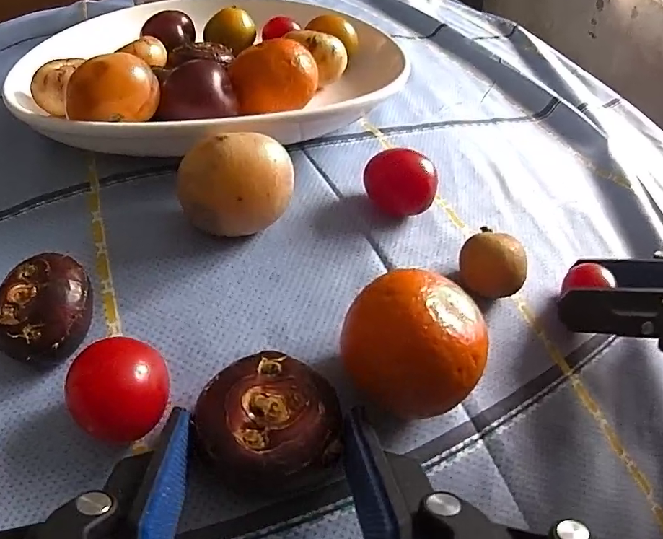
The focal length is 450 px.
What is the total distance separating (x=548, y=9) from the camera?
126.3cm

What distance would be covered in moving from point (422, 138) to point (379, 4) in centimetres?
34.3

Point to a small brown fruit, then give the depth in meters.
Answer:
(491, 263), 0.166 meters

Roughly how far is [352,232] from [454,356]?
0.087 m

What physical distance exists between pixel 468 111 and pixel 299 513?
0.943 feet

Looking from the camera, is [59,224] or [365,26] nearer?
[59,224]

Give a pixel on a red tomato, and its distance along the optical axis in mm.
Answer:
[400, 181], 185 mm

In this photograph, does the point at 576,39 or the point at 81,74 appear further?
the point at 576,39

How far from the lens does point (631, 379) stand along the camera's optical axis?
16.0 centimetres

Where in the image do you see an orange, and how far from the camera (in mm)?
(413,342), 114 mm

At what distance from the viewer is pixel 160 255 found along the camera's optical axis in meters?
0.165

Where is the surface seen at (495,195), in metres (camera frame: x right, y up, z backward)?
(0.091, 0.042, -0.232)

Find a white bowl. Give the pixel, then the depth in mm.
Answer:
[367,100], 200 mm

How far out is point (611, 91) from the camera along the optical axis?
0.390 m

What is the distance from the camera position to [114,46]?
0.288m

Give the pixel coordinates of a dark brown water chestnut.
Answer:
(268,413)

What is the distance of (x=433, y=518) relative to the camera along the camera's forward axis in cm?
7.1

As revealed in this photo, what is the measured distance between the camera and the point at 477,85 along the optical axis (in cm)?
34.6

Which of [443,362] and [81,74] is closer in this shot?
[443,362]

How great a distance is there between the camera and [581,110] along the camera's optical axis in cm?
34.7

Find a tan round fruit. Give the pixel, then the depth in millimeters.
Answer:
(234, 182), 153 millimeters

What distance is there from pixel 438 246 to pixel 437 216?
0.85 inches

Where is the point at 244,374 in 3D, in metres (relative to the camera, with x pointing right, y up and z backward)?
(-0.023, -0.028, -0.115)
